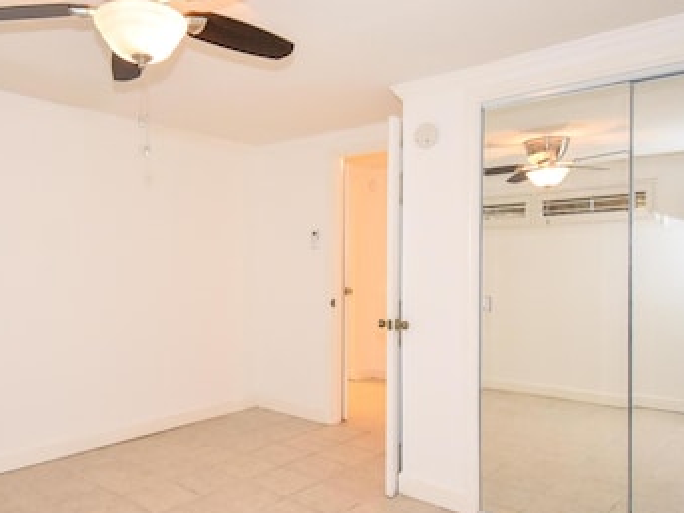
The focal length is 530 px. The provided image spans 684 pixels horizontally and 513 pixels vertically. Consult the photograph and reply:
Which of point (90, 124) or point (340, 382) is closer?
point (90, 124)

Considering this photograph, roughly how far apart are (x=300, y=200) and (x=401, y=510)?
97.9 inches

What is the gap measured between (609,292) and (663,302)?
211 mm

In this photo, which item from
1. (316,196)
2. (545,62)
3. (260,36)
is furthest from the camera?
(316,196)

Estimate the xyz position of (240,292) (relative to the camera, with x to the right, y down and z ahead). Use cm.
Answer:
(-94, 32, 463)

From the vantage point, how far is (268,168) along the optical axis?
4.64 m

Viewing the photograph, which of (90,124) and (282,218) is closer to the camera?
(90,124)

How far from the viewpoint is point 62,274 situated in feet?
10.7

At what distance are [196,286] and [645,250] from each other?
297cm

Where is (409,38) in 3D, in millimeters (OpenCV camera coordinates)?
(273, -983, 2514)

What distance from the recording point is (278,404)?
4.54 m

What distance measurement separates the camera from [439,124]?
3.05 metres

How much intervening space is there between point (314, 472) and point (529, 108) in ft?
7.86

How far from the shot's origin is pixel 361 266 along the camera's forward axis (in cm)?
611

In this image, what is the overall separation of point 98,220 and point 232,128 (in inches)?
48.4

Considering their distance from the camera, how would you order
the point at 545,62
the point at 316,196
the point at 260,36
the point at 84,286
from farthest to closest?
the point at 316,196, the point at 84,286, the point at 545,62, the point at 260,36

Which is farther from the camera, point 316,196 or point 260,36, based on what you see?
point 316,196

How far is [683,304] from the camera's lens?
9.22 feet

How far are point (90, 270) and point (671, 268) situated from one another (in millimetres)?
3309

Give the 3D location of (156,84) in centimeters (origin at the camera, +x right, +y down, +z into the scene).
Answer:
(-109, -100, 294)

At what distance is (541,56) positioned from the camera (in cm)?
278

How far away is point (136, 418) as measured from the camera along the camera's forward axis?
12.2 ft

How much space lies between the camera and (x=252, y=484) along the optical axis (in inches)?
121
